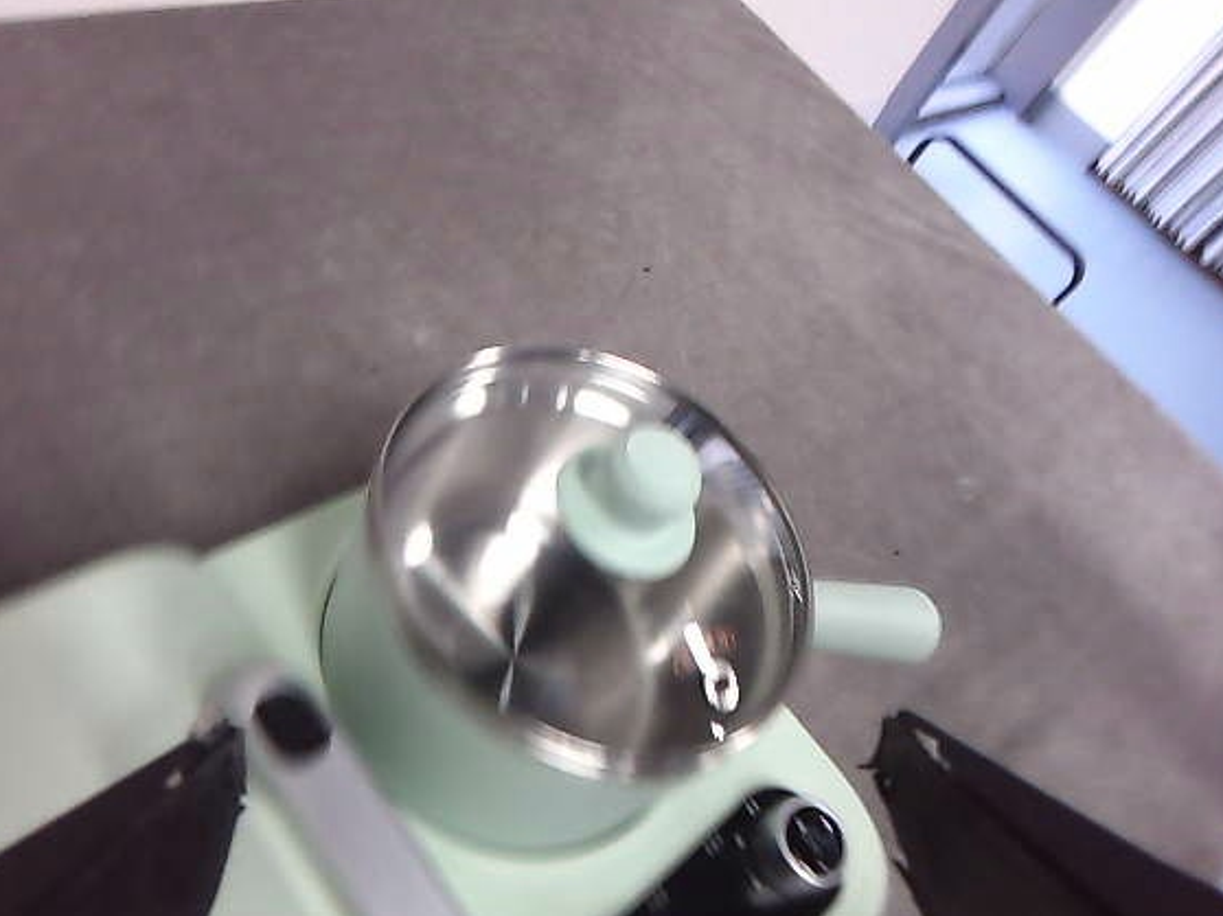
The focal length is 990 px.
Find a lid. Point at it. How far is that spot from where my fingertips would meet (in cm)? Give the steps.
Where the fingertips would meet: at (572, 748), depth ≈ 12.3 cm
Lid: at (592, 557), depth ≈ 30.9 cm
Ahead = object depth − fingertip depth = 30.9 − 12.3 = 18.6 cm
Right of the fingertips ≈ 0.8 cm
Down from the fingertips ≈ -1.5 cm
Straight-line distance = √(ahead² + right² + down²) = √(18.6² + 0.8² + (-1.5)²) = 18.7 cm
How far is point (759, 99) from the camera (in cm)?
86.0
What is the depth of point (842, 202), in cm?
81.2
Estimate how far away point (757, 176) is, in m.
0.786
